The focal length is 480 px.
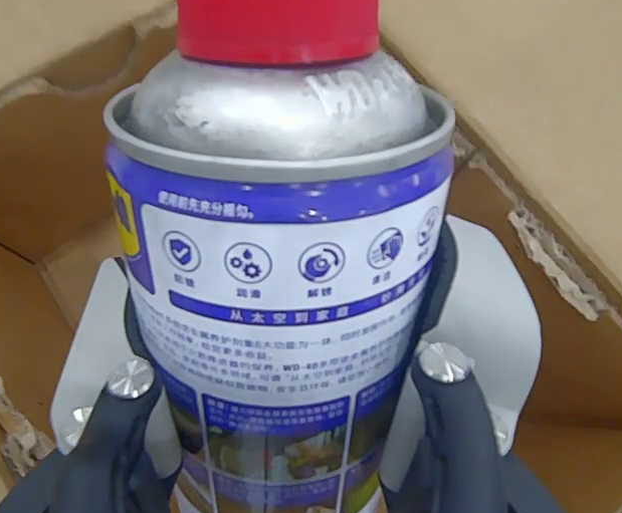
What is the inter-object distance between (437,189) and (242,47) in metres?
0.04

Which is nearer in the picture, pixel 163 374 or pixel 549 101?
pixel 163 374

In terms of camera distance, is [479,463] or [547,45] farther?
[547,45]

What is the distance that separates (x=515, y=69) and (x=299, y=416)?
0.19 meters

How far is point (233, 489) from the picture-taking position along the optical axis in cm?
10.1

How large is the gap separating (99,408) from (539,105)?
20.9 cm

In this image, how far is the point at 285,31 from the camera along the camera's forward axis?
0.236 feet

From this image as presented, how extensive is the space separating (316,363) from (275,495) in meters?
0.04

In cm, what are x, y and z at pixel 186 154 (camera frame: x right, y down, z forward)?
(-1.9, -1.5, 6.9)

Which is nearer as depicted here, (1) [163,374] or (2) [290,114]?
(2) [290,114]

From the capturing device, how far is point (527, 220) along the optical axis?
0.21 meters

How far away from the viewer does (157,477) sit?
0.285 feet

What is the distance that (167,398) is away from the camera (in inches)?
3.78

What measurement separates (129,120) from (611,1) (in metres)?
0.23

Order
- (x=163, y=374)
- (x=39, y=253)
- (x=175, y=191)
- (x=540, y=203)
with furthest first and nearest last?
(x=39, y=253), (x=540, y=203), (x=163, y=374), (x=175, y=191)

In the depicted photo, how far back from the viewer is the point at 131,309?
102 mm

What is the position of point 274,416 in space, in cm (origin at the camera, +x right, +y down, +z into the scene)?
(-0.8, 3.0, 8.9)

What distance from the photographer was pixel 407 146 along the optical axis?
0.07 metres

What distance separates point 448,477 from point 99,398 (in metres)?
0.06

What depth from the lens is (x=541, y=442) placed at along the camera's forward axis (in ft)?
0.91

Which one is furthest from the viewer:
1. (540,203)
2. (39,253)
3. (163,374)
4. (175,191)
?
(39,253)

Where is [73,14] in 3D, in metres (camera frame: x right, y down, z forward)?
(-0.116, -0.117, 0.222)

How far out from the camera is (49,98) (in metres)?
0.23
